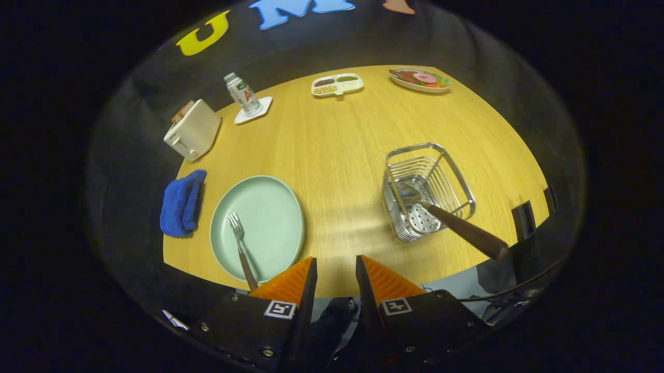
### Would you say the white coaster @ (264, 105) lies more than 30 centimetres from where the camera is? Return a boolean.
true

### Less than 40 centimetres from the camera: is that where the fork @ (240, 243) is? Return a boolean.
true

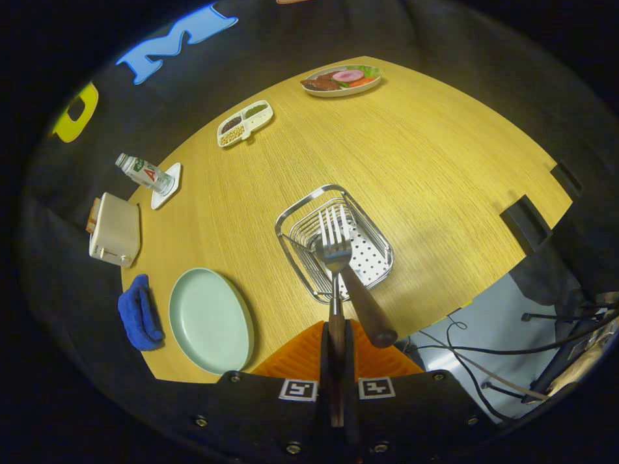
### Would you say the wooden table @ (437, 161) lies more than 15 centimetres from where the camera is? Return a boolean.
true

### Less than 70 centimetres from the camera: is that where the point at (215, 147) is? Return a boolean.
true

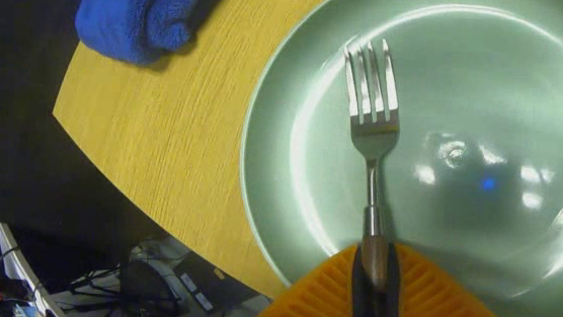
### Would you say the fork @ (373, 122) lies more than 39 centimetres from where the camera is? Return a boolean.
false

### Less than 40 centimetres from the camera: is that where the point at (219, 124) is? Return a boolean.
true

